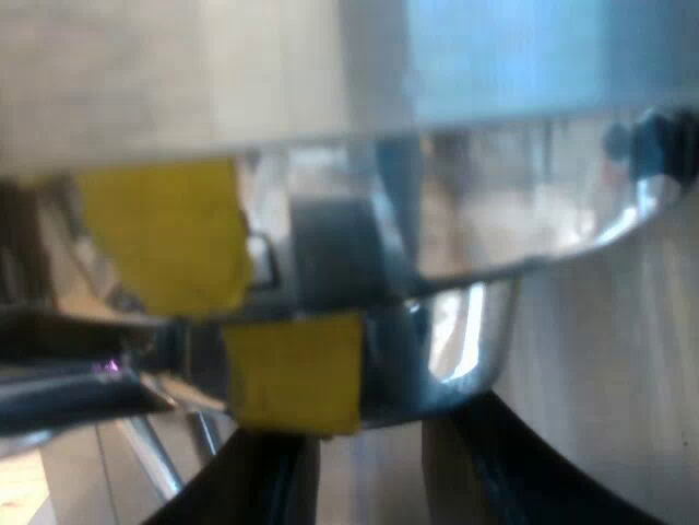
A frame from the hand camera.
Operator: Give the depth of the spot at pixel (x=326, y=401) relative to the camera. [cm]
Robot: roughly 7.8 cm
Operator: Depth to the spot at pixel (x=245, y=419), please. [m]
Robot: roughly 0.081 m
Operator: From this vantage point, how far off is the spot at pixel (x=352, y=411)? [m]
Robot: roughly 0.079 m
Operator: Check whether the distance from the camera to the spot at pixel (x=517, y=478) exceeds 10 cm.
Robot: no
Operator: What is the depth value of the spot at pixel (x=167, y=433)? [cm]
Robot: roughly 19.8 cm
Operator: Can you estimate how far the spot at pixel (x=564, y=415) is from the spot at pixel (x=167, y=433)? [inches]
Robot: roughly 4.5 in
